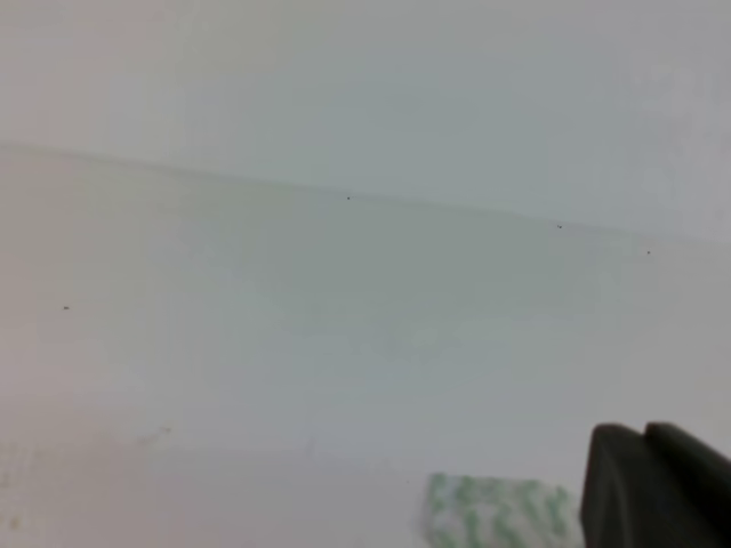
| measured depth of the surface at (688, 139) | 48.5 centimetres |
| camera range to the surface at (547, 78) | 48.0 centimetres |
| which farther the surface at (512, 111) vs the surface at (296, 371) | the surface at (512, 111) |
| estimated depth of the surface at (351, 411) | 35.1 centimetres |
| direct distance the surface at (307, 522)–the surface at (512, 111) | 32.9 centimetres |
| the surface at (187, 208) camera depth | 48.3 centimetres |
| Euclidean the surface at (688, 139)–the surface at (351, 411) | 31.6 centimetres |
